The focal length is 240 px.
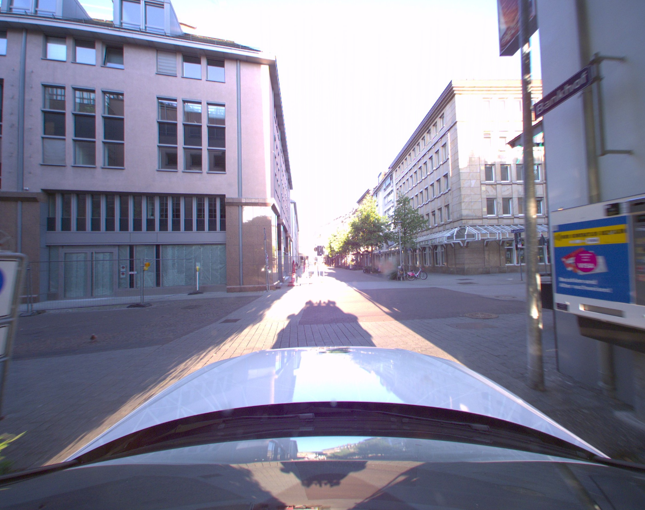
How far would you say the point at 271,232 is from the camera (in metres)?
14.8

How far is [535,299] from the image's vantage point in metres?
2.70

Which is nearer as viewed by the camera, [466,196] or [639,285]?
[639,285]

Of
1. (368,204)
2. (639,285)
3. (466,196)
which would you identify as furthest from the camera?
(368,204)

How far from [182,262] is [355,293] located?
396 inches

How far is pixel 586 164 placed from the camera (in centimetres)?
257

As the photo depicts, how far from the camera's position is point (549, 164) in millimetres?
3043

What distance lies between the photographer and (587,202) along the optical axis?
101 inches

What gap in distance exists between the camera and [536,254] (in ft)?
8.63

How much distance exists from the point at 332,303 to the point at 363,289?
5366mm

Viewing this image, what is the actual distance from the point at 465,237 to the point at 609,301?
70.5 ft

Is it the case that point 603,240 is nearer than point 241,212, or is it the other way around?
point 603,240

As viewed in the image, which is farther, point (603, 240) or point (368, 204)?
point (368, 204)

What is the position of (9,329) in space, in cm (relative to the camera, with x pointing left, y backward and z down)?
(324, -259, 76)

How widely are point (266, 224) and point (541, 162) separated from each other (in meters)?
13.2

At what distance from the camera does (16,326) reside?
2669 mm

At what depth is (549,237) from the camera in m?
2.54

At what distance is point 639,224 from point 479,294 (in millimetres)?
9819

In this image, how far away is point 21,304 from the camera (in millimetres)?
2700

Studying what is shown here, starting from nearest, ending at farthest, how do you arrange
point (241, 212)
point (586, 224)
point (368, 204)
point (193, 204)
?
point (586, 224) → point (241, 212) → point (193, 204) → point (368, 204)

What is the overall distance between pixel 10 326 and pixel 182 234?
41.3 feet

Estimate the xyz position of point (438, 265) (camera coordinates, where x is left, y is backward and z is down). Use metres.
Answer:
(-12.56, -26.04, 1.14)

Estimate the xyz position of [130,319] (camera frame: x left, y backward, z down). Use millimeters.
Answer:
(6167, -7917, 2038)
